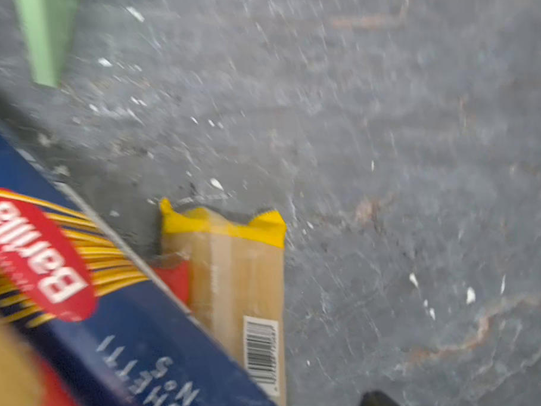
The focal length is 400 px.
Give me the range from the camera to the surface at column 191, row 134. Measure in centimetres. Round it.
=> 29
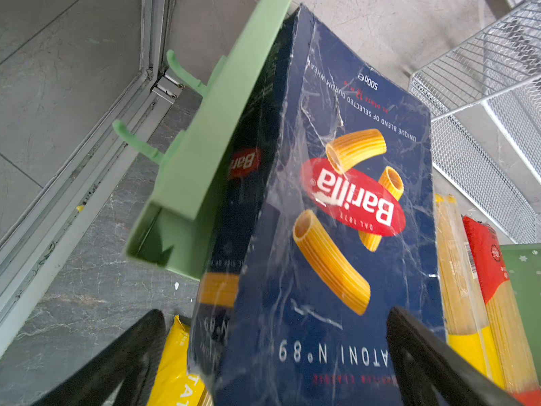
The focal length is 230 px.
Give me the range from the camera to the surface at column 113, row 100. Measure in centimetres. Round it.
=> 40
